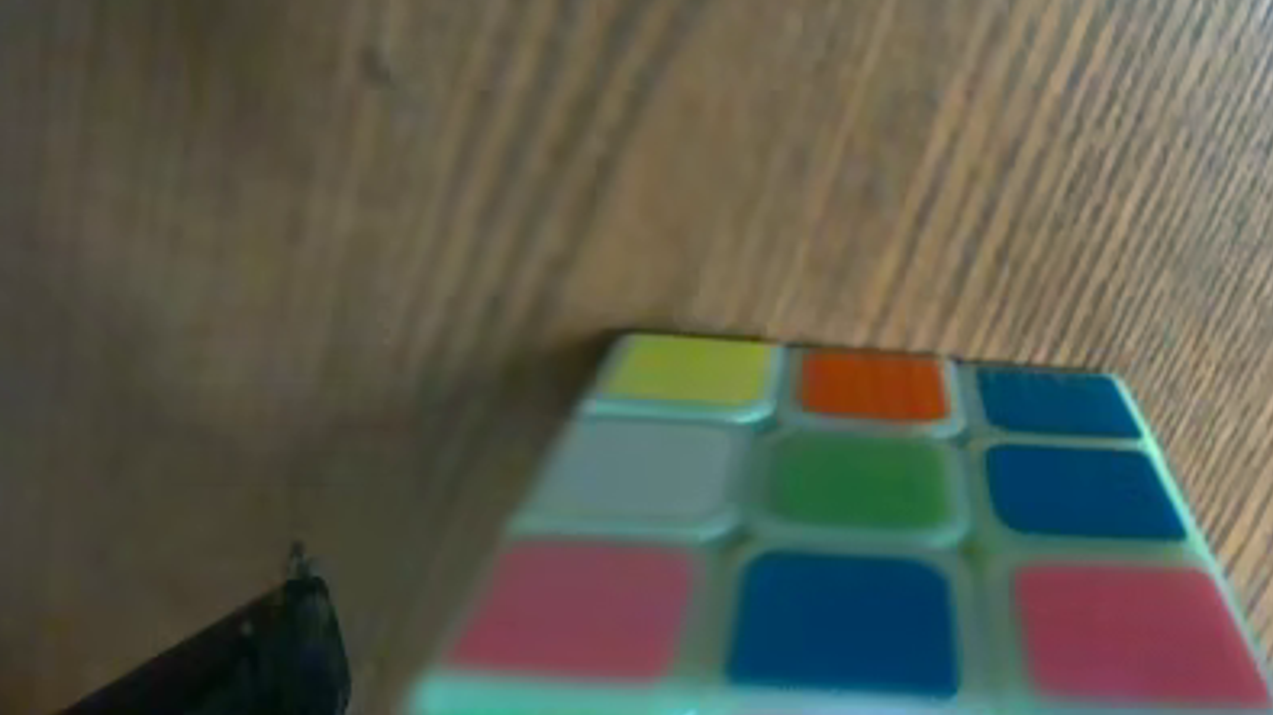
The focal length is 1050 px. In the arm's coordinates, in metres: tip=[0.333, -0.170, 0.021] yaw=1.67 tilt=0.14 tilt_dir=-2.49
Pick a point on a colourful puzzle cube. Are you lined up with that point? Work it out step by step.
Colourful puzzle cube: at (849, 616)
Going straight down, the gripper lands at: (812, 475)
Error right in the image ≈ 0.005 m
Error up in the image ≈ 0.017 m, ignoring height (the point only appears below the landing spot because of the viewpoint)
Image right, in the arm's axes = (cos(yaw), sin(yaw)) = (cos(1.67), sin(1.67)) = (-0.099, 0.995)
Image up, in the arm's axes = (-sin(yaw), cos(yaw)) = (-0.995, -0.099)
Move = error right × image right + error up × image up = 0.005 × (-0.099, 0.995) + 0.017 × (-0.995, -0.099) = (-0.017, 0.003) m
Target = tip + move = (0.333, -0.170) + (-0.017, 0.003) = (0.316, -0.167) m
Distance to move = √((-0.017)² + 0.003²) = 0.017 m
Lined up (within 0.02 m)? 0.017 < 0.02, so yes
